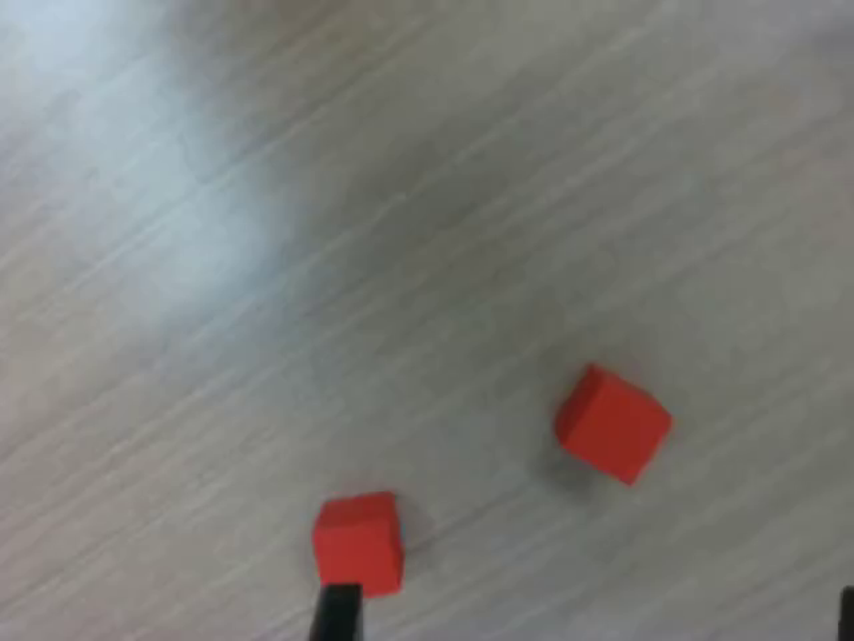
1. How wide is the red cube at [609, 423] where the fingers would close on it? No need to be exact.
~3 centimeters
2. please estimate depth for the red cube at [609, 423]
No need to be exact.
~25 centimeters
